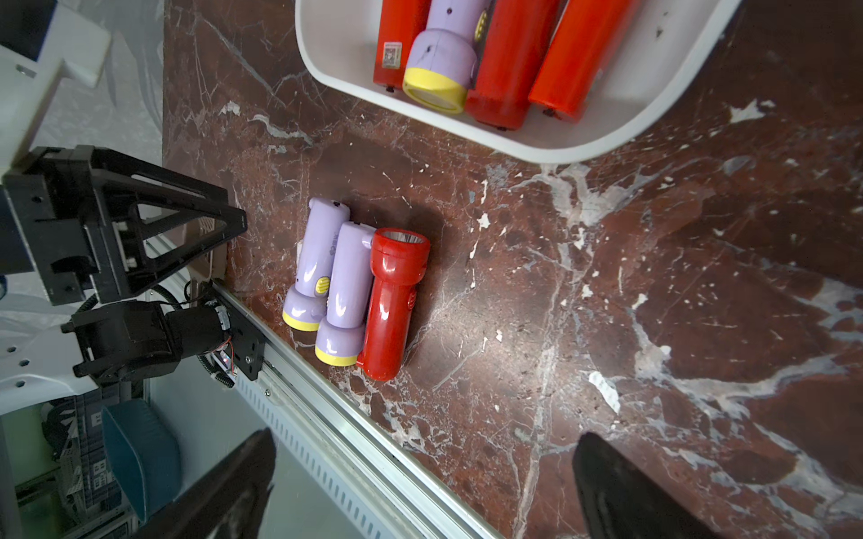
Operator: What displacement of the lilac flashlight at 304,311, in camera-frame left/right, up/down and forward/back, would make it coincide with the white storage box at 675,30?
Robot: right 24.6 cm, up 15.4 cm, back 13.7 cm
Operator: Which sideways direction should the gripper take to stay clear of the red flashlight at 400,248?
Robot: right
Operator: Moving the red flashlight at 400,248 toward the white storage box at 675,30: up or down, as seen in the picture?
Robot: up
